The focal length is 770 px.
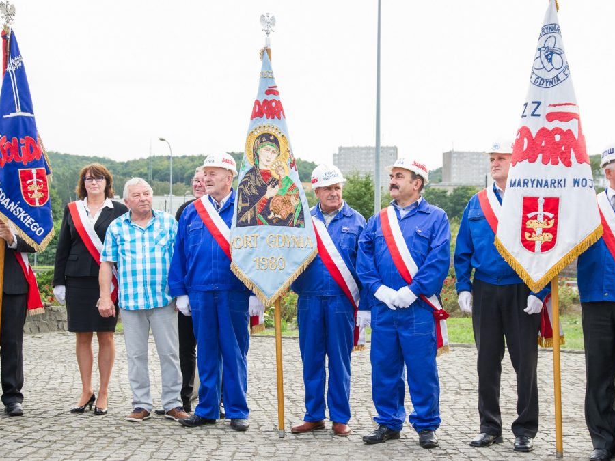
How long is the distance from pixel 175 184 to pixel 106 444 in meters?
55.5

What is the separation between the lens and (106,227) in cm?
757

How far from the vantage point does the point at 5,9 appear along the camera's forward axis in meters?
7.75

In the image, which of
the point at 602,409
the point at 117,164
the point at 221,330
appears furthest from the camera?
the point at 117,164

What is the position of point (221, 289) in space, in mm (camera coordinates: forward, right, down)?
(6862, -764, 530)

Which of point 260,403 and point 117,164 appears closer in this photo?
point 260,403

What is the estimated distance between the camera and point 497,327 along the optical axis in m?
6.28

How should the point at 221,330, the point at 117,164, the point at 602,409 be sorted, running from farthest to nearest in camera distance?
the point at 117,164
the point at 221,330
the point at 602,409

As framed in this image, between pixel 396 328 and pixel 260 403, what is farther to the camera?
pixel 260 403

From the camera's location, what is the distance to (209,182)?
7.22m

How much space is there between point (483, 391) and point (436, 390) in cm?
38

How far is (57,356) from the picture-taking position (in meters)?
11.0

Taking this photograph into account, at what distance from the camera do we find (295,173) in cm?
692

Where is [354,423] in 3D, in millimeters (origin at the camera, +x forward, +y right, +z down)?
(7035, 436, 1774)

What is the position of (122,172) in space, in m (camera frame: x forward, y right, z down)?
(55.21, -13.21, -4.15)

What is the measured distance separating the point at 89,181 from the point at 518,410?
455 cm

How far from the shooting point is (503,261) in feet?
20.5

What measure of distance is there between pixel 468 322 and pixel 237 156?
13820mm

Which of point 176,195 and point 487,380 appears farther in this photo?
point 176,195

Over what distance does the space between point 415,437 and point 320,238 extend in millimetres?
1884

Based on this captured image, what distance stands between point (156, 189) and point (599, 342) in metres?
61.7

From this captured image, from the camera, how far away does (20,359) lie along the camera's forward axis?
7.54 m

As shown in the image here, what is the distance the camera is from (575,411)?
758 centimetres
